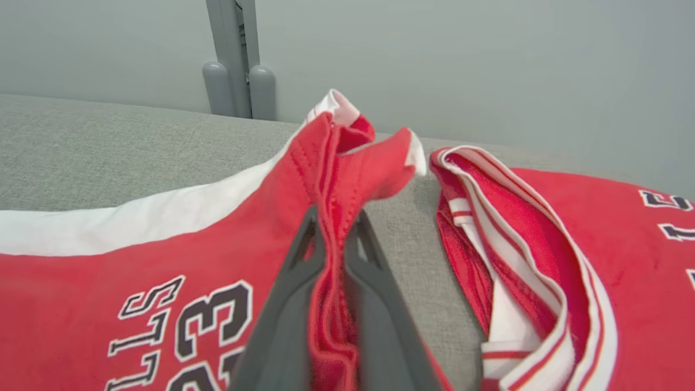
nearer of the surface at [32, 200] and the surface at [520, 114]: the surface at [32, 200]
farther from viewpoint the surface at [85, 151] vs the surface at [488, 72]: the surface at [488, 72]
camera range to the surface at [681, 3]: 41.8 centimetres
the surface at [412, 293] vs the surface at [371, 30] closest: the surface at [412, 293]
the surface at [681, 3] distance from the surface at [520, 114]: 22.3 centimetres
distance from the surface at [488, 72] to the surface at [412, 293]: 42.7 centimetres
